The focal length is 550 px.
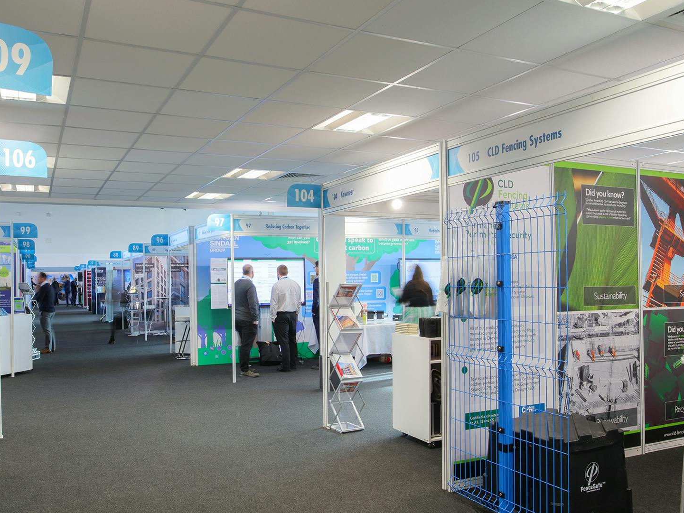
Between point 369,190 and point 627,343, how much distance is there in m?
2.43

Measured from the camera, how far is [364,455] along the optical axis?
444 centimetres

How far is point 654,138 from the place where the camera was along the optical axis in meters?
2.69

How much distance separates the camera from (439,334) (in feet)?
15.5

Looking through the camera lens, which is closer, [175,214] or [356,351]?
[356,351]

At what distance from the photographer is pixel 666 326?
4793 millimetres

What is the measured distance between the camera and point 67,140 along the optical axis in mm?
6181

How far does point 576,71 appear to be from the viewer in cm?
494

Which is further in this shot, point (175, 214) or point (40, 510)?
point (175, 214)

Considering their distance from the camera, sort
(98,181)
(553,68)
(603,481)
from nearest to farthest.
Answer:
1. (603,481)
2. (553,68)
3. (98,181)

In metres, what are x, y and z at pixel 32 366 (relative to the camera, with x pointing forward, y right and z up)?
(8.47, -5.06, -1.80)

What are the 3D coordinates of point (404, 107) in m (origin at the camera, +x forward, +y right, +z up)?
(5.72, 0.62, 1.52)

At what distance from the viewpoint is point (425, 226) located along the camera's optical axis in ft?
31.2

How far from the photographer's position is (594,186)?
4459 millimetres

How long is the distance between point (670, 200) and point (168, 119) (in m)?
4.72

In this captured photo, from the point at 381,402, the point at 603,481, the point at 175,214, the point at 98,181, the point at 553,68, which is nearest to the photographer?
the point at 603,481

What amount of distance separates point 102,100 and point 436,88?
121 inches

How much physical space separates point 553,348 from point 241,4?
2.95 m

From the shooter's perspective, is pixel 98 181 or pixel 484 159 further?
pixel 98 181

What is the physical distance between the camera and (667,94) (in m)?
2.68

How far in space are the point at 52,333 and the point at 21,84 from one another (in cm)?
981

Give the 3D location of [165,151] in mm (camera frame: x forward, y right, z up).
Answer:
(6970, -2300, 1360)

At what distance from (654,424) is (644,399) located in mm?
258
